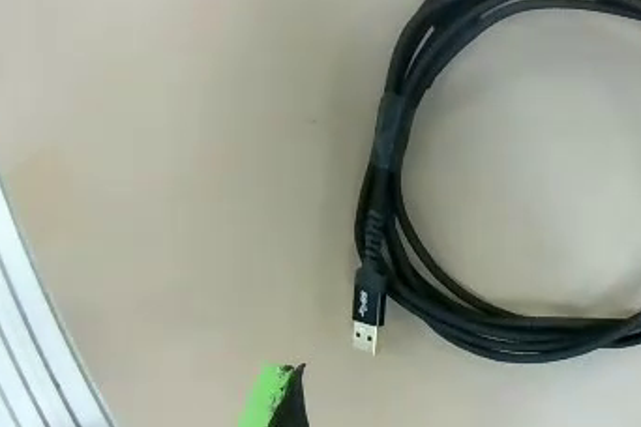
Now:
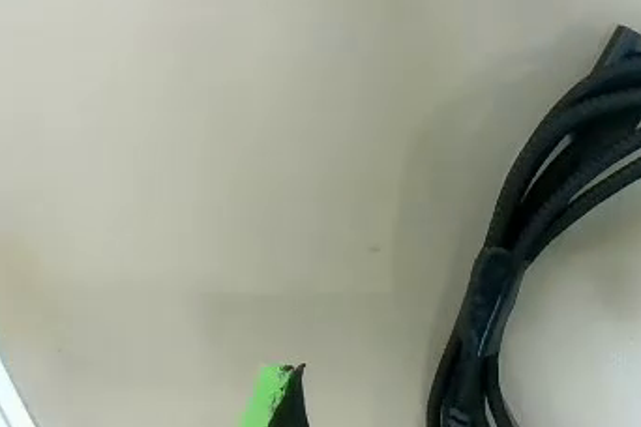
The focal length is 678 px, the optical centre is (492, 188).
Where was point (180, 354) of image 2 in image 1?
[178, 218]
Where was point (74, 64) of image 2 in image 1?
[107, 22]
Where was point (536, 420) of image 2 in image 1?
[433, 234]
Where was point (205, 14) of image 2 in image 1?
out of view
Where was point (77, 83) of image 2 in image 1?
[110, 34]
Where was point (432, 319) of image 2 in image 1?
[354, 164]
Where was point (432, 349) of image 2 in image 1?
[355, 186]
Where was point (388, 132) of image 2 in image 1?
[321, 42]
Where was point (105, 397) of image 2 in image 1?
[116, 267]
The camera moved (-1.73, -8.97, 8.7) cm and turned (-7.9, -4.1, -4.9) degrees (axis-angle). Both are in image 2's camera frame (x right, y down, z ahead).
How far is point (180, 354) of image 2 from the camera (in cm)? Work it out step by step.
In image 1: (178, 218)
Lens distortion: too large to triangulate
Depth by eye ≈ 19.7 cm
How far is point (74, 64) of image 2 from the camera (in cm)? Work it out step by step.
In image 1: (107, 22)
Lens distortion: too large to triangulate
Depth by eye ≈ 18.4 cm
